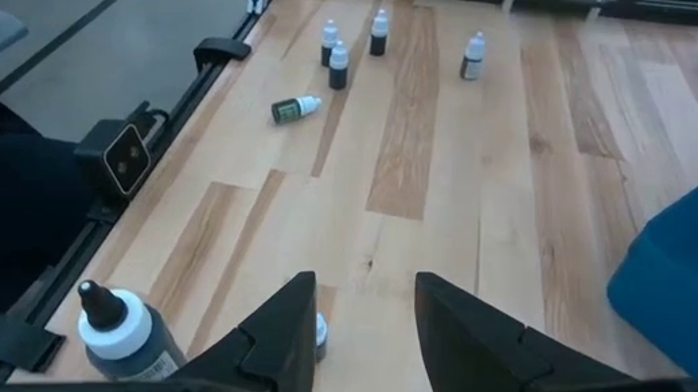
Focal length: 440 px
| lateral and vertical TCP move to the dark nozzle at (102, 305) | 3.9 inches left; 1.6 inches down |
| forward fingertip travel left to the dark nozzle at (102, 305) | 2.2 inches |
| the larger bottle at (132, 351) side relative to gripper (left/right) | left |
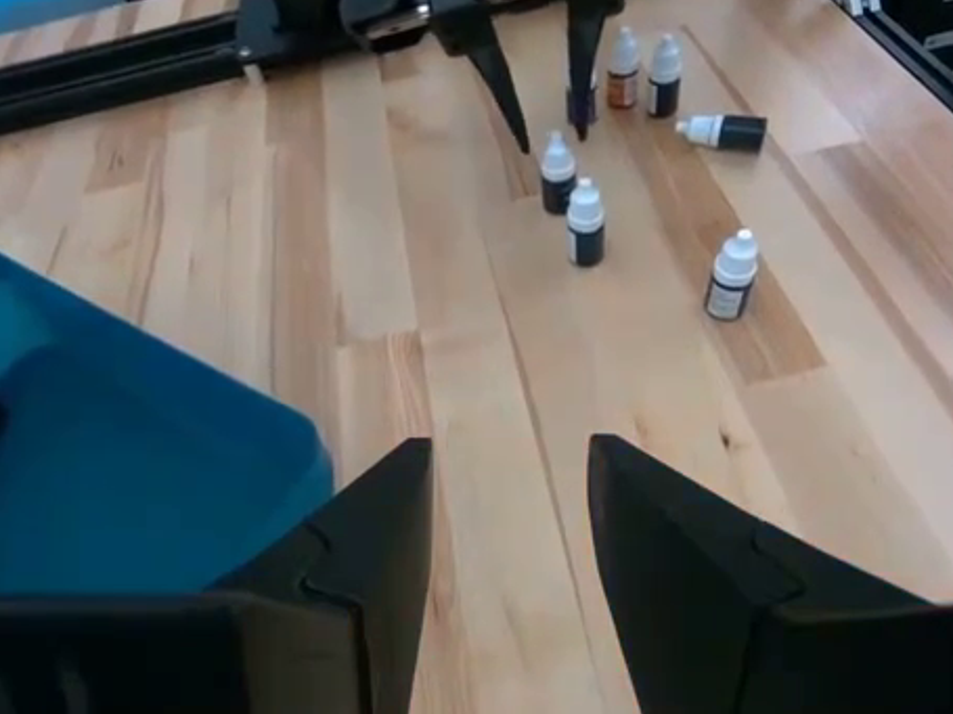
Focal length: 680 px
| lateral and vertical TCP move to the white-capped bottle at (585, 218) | 2.1 inches right; 0.1 inches up |
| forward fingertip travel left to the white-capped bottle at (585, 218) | 9.4 inches |
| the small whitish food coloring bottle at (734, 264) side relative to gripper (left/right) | right |
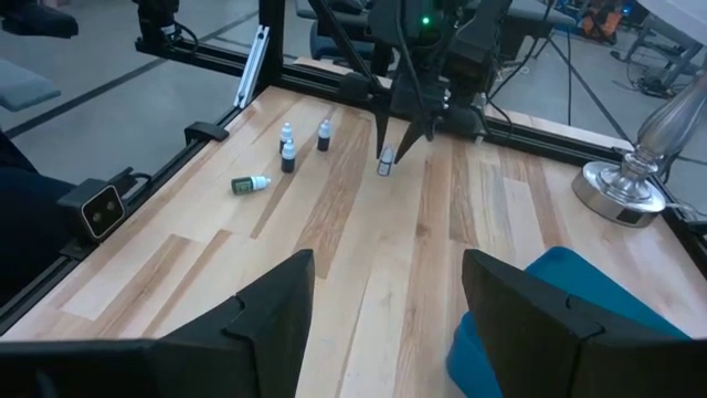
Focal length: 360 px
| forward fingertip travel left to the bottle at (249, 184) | 13.2 inches |
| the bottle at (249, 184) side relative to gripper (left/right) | left |
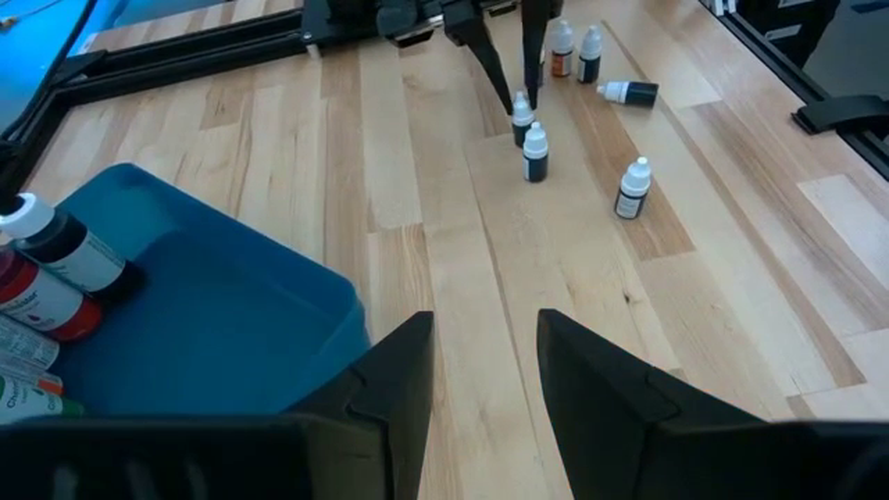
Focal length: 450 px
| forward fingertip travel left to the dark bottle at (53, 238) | 6.9 inches |
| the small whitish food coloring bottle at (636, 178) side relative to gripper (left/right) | right |
